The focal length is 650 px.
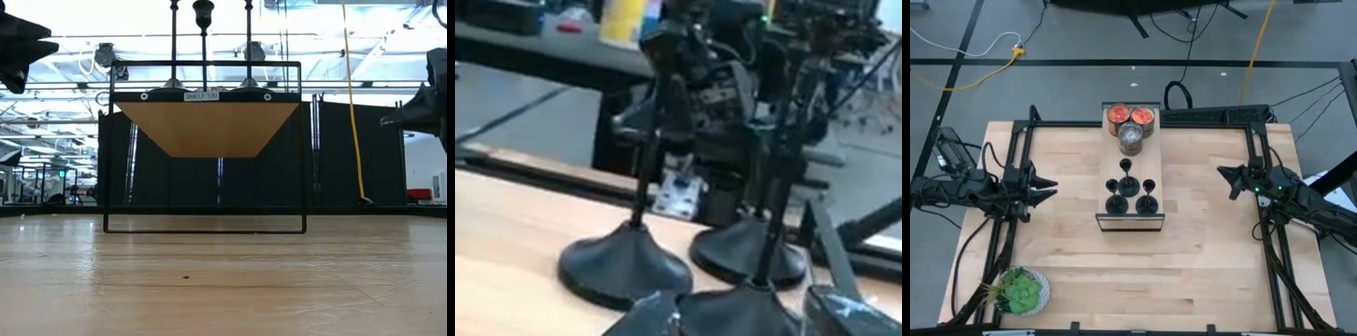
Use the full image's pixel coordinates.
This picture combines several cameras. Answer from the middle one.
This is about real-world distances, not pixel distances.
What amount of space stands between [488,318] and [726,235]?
150 millimetres

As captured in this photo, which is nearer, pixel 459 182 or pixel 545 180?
pixel 459 182

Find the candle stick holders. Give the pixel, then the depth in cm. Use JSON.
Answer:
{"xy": [628, 263], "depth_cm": 30.1}

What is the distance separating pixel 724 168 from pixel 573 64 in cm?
43.4

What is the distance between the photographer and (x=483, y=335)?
248mm

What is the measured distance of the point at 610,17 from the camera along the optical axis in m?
1.25

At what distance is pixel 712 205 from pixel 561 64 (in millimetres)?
456

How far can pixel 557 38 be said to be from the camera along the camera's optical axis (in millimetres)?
1214

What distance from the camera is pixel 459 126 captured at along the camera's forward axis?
12.236 feet

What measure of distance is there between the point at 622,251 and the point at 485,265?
66 millimetres

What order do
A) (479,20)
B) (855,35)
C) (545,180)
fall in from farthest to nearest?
(479,20) > (545,180) > (855,35)

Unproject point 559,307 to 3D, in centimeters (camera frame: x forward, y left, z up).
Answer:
(28.1, 5.2, -6.1)

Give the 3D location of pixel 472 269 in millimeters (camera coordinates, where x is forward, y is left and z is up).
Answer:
(297, 96, -47)

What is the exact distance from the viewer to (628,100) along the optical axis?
3.698 ft

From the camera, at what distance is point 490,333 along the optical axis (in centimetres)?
25.1

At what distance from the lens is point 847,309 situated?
0.09 m

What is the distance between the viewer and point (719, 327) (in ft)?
0.88
